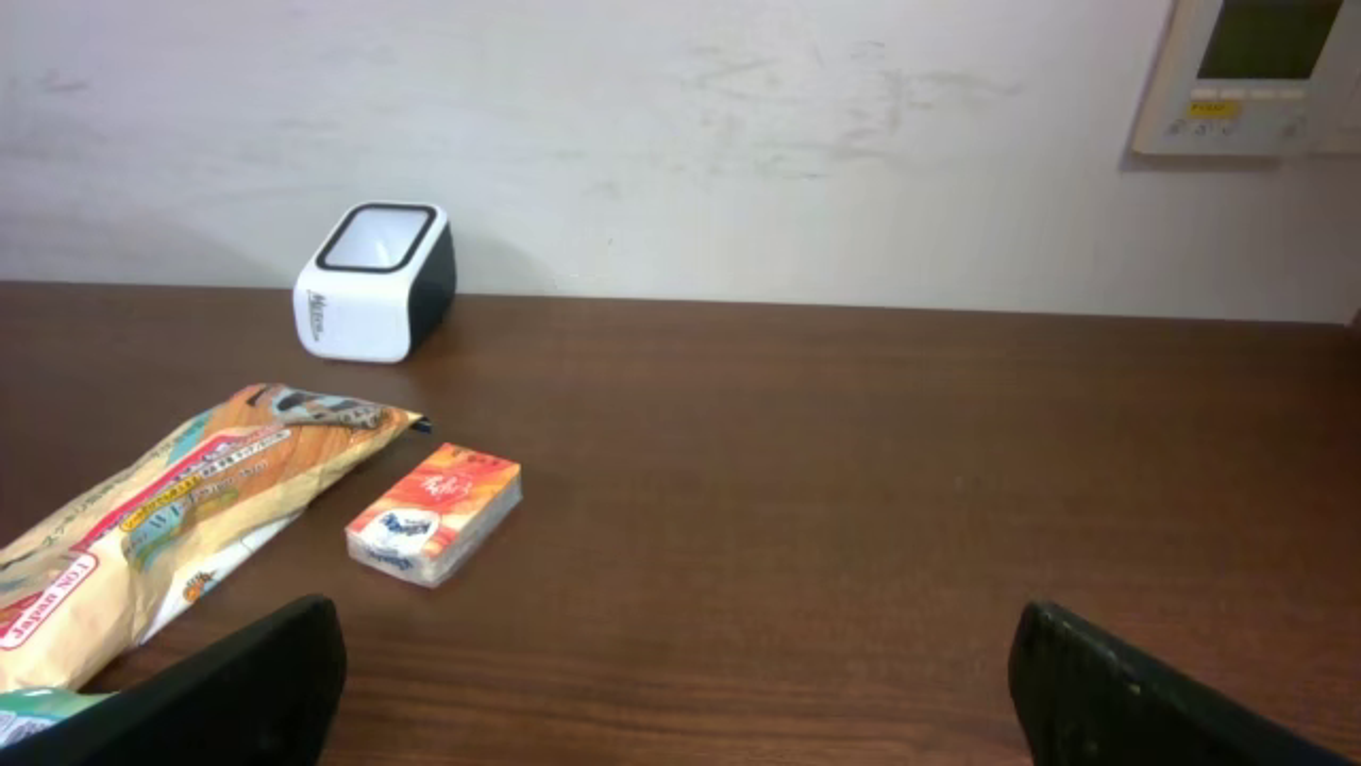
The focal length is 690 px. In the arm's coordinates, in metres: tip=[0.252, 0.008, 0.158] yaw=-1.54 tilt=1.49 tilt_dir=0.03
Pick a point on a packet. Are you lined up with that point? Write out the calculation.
Packet: at (120, 560)
Spot straight below the gripper: below the picture
Error right in the picture ≈ -0.229 m
Error up in the picture ≈ 0.143 m
Picture right, in the arm's axes = (cos(yaw), sin(yaw)) = (cos(-1.54), sin(-1.54)) = (0.031, -1.000)
Picture up, in the arm's axes = (-sin(yaw), cos(yaw)) = (1.000, 0.031)
Move = error right × picture right + error up × picture up = -0.229 × (0.031, -1.000) + 0.143 × (1.000, 0.031) = (0.136, 0.233) m
Target = tip + move = (0.252, 0.008) + (0.136, 0.233) = (0.388, 0.241) m
Length of the move = √(0.136² + 0.233²) = 0.270 m
Lined up (within 0.02 m)? 0.270 ≥ 0.02, so no
